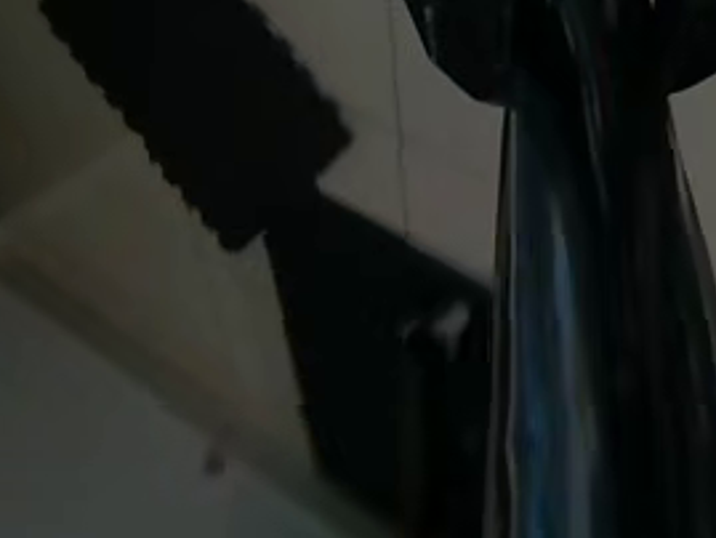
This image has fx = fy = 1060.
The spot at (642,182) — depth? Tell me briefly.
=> 82mm, roughly.
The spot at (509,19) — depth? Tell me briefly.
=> 84mm, roughly.
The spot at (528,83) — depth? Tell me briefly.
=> 91mm, roughly.
